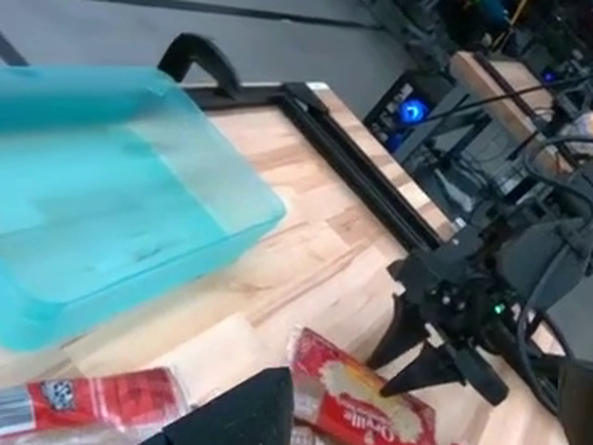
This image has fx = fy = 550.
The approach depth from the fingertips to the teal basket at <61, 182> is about 35.2 cm.
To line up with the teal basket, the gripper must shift left.
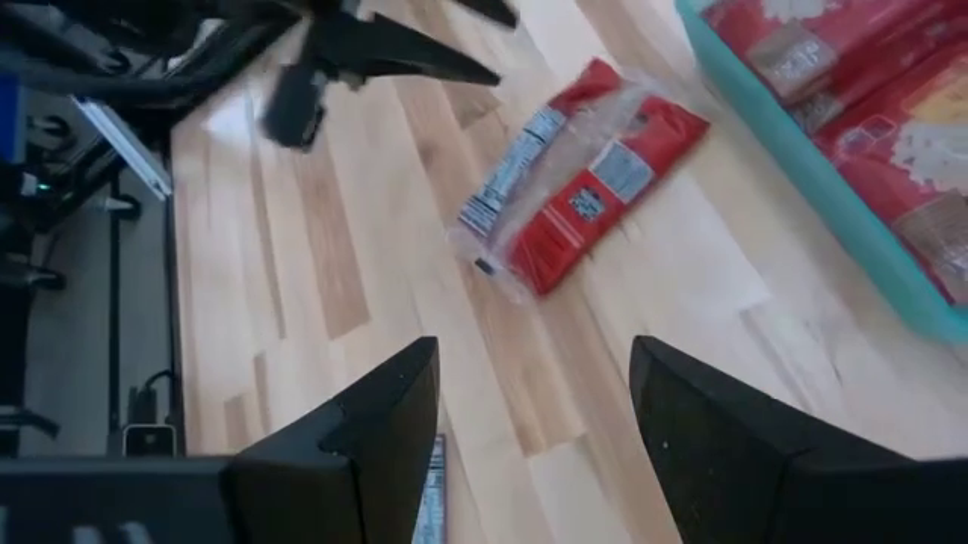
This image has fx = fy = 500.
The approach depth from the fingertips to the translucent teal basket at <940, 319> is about 9.1 cm.
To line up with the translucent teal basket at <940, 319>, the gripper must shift right.
